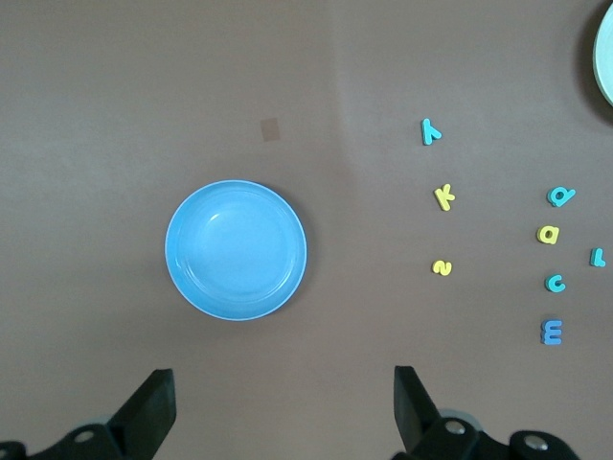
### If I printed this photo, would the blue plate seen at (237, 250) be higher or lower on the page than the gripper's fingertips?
In the photo, the blue plate seen at (237, 250) appears higher than the gripper's fingertips.

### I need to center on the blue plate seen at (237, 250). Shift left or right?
I'd say left.

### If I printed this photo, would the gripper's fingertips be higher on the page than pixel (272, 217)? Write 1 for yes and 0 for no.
0.

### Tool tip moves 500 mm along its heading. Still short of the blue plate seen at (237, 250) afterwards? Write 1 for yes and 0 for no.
0

